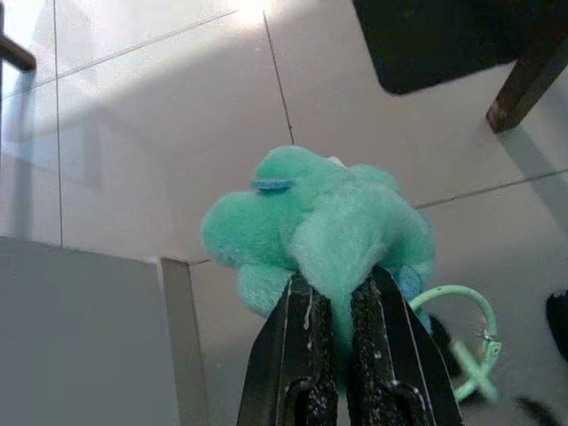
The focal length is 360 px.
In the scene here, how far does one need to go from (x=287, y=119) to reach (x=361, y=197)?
29.03 inches

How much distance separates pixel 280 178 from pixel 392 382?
7.2 centimetres

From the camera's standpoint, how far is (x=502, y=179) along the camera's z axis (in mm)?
680

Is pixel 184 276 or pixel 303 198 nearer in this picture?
pixel 303 198

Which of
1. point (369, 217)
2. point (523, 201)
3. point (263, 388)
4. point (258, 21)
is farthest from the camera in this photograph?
point (258, 21)

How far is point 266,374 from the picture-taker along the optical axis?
0.067 meters

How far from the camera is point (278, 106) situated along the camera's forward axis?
32.51 inches

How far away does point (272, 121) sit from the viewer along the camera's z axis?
2.712 ft

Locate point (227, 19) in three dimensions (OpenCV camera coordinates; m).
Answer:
(-0.159, -0.496, 0.939)

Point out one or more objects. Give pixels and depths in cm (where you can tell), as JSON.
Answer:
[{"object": "teal plush keychain", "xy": [319, 231], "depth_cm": 9.1}, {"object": "green ring", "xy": [466, 341]}]

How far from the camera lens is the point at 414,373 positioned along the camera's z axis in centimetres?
6.6

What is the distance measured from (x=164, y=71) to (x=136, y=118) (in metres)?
0.146

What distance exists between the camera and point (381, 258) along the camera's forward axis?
95 mm

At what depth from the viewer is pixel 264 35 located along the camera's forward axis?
90.6cm

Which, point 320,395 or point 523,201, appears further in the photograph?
point 523,201

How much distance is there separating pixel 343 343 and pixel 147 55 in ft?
3.561

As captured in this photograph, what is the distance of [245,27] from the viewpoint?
3.024 ft

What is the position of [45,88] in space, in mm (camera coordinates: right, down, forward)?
(-694, -347, 1023)
